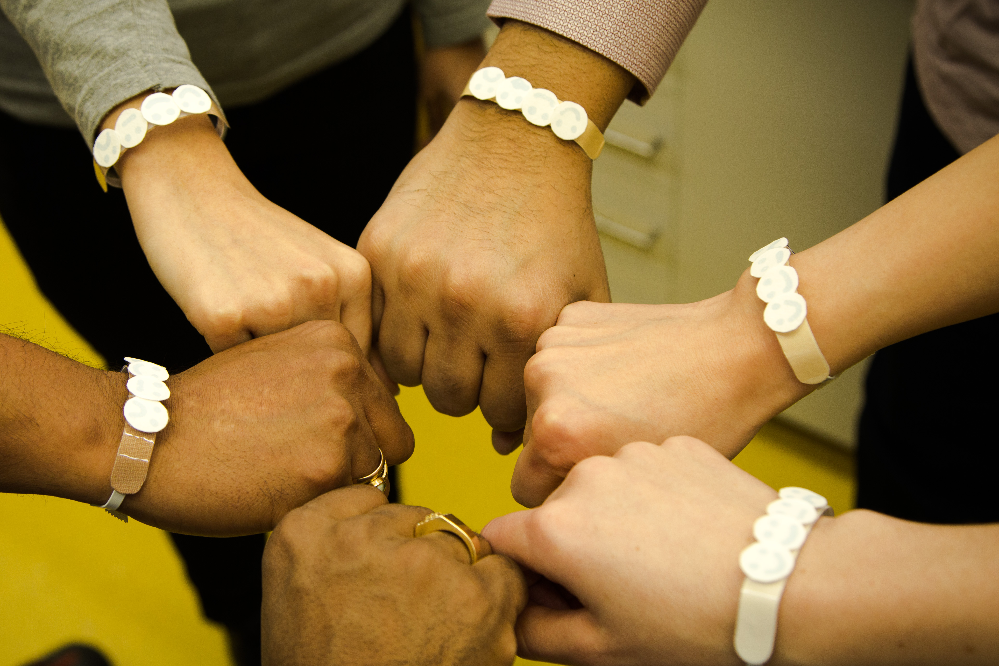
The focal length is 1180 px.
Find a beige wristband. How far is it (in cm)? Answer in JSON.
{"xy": [138, 431], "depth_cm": 46.9}
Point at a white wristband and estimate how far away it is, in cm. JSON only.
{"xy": [771, 572], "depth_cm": 39.3}
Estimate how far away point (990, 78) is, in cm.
53.2
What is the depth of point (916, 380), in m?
0.595
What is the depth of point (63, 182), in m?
0.621
